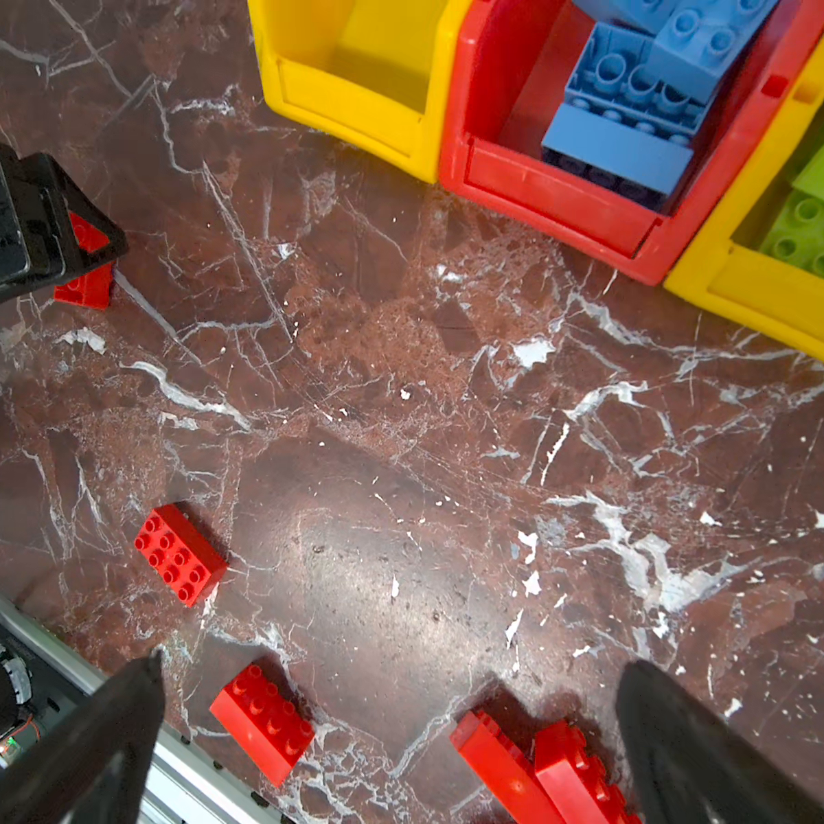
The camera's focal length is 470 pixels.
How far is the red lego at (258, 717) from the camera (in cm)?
28.1
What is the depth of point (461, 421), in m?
0.277
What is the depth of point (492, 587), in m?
0.274
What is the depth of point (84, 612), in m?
0.384
